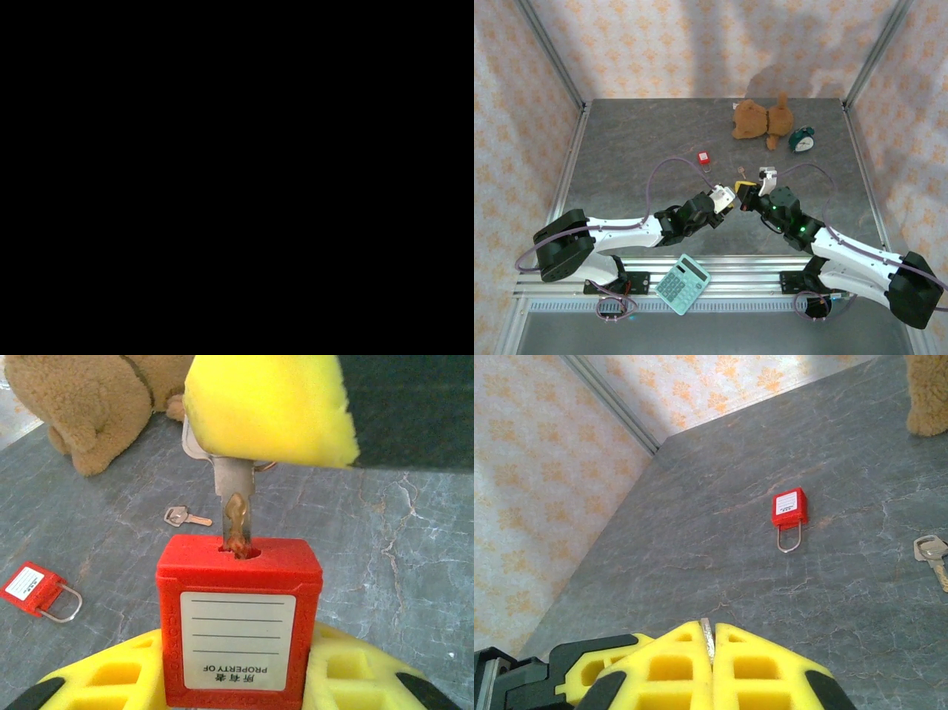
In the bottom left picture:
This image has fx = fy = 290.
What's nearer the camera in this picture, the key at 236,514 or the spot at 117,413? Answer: The key at 236,514 is closer to the camera.
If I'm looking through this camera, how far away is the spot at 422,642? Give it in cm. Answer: 19.0 cm from the camera.
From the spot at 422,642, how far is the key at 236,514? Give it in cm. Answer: My estimate is 18.9 cm.
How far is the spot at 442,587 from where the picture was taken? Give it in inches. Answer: Looks like 8.2 in.
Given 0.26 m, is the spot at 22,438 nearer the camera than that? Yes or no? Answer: No
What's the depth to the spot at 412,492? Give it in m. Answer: It's roughly 0.259 m from the lens.
